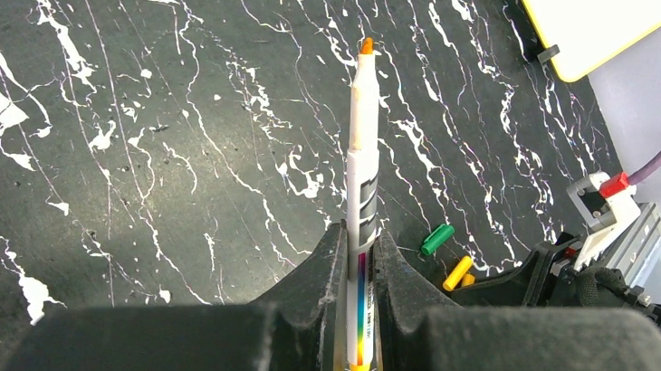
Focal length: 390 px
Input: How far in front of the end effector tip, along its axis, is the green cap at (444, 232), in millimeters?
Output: 138
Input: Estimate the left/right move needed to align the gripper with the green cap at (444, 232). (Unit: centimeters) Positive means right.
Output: +8.0
